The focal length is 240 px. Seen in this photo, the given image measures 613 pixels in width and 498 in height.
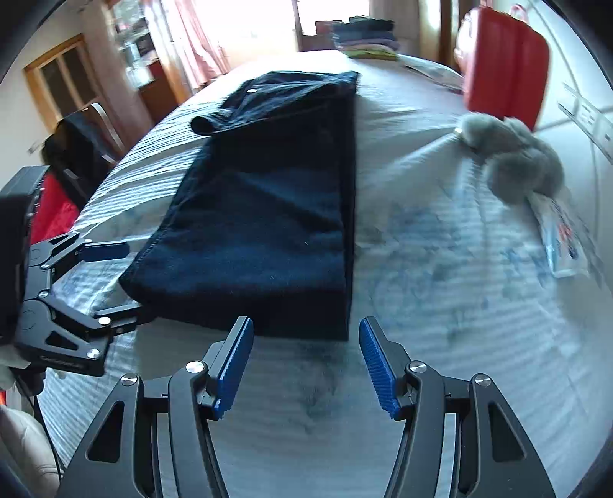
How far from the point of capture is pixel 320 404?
0.372 feet

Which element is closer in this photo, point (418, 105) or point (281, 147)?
point (281, 147)

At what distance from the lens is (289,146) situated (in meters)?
0.220

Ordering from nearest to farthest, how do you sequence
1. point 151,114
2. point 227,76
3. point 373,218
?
point 373,218, point 227,76, point 151,114

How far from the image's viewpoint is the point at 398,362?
0.246 feet

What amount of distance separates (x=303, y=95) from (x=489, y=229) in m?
0.243

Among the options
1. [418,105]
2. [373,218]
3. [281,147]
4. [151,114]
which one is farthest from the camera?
[151,114]

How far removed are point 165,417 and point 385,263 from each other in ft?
0.616

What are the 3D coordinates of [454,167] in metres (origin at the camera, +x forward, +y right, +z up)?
(0.205, 0.163, 0.101)

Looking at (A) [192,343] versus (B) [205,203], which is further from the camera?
(B) [205,203]

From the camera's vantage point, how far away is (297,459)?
9.6 cm

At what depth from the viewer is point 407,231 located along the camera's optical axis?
16.9 centimetres

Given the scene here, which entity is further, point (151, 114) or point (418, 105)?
point (151, 114)

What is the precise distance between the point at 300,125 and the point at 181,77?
284.5 cm

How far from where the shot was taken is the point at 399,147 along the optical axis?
0.232 meters

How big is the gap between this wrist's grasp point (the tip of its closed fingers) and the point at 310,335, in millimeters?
9

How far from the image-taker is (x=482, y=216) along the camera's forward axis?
0.551 feet

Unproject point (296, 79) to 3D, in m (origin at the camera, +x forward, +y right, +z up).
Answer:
(0.316, -0.015, 0.308)

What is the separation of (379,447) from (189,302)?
14.1 cm

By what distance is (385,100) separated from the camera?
320 millimetres

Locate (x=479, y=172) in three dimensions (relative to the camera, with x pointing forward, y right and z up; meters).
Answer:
(0.199, 0.196, 0.098)

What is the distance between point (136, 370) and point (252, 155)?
0.223 meters

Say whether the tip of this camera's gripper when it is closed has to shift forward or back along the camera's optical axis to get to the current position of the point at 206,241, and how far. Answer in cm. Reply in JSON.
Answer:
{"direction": "forward", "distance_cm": 3.1}

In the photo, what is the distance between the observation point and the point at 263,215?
0.169 m

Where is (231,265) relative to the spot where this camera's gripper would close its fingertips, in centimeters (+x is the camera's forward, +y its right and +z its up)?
(1.2, -4.6, 3.3)

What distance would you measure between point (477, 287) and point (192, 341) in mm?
204

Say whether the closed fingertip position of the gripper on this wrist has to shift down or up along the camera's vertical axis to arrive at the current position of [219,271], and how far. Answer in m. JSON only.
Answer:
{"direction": "up", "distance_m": 0.029}
